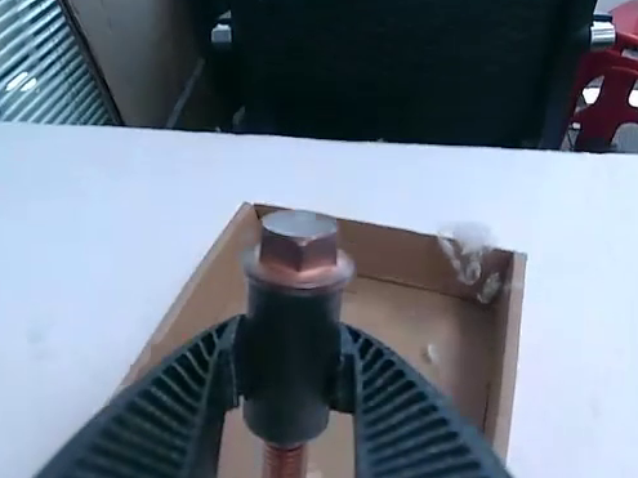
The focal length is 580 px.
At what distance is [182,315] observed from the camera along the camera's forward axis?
277 millimetres

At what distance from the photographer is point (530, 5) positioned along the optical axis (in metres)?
0.651

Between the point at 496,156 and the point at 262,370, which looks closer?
the point at 262,370

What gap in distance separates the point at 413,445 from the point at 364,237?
240 mm

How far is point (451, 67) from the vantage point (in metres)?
0.703

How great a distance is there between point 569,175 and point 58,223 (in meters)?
0.363

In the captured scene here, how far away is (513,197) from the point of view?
1.306 ft

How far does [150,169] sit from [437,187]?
0.223 meters

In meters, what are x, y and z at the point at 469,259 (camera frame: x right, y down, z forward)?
(0.081, 0.011, 0.312)

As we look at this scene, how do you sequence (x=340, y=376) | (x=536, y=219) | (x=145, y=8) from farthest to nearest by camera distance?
1. (x=145, y=8)
2. (x=536, y=219)
3. (x=340, y=376)

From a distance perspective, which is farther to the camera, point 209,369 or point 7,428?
point 7,428

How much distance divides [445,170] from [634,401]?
0.660 feet

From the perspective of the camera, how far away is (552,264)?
35.1 centimetres

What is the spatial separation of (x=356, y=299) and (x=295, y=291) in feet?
0.756

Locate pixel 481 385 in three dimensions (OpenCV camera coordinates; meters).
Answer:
(0.081, 0.073, 0.292)

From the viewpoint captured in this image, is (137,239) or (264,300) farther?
(137,239)

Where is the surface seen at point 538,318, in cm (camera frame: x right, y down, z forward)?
(12.0, 4.4, 32.2)

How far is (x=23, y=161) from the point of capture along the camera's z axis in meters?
0.480

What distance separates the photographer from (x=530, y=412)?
28.1cm

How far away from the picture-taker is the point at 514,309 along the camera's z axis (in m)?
0.280

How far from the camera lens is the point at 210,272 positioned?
298mm

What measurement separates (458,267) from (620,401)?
0.327 ft

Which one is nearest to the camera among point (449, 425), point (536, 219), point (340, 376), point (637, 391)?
point (449, 425)
